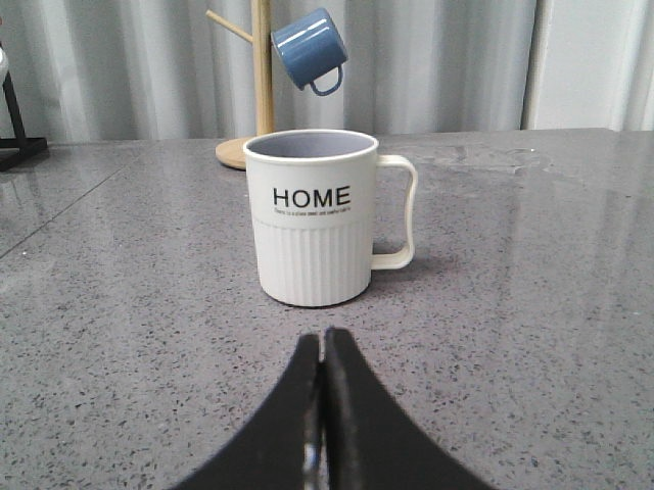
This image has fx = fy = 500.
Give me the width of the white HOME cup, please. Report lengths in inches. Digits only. 4.1
